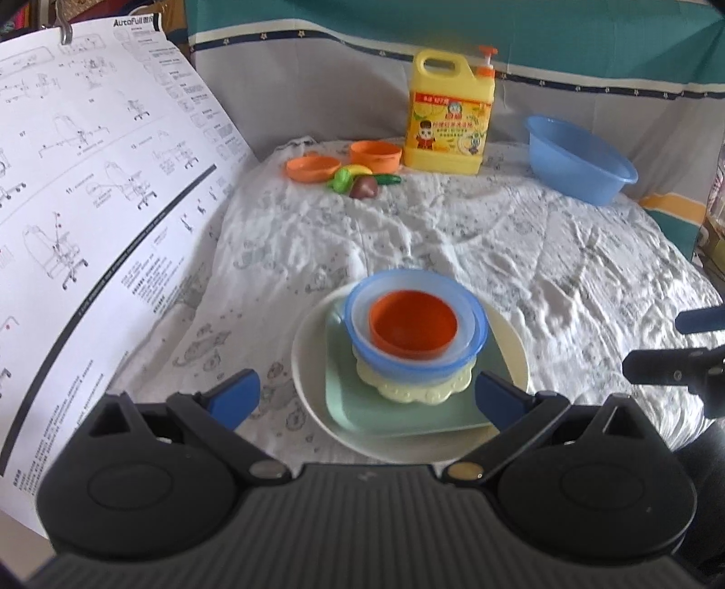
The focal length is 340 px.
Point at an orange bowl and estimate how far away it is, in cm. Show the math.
Pixel: (411, 324)
Edge pixels: (368, 322), (457, 327)
Size in pixels = √((457 − 368)² + (327 − 322)²) = 89 px
True size ≈ 6.6 cm
Depth = focal length × true size / size in pixels = 340 × 6.6 / 89 = 25.2 cm
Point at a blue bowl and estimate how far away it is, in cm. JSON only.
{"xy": [577, 164], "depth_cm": 49.2}
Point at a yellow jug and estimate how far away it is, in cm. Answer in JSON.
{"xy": [451, 103], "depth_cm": 50.6}
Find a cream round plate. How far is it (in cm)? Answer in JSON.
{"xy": [447, 446], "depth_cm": 20.7}
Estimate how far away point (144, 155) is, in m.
0.377
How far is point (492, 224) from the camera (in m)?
0.458
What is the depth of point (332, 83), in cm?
62.4
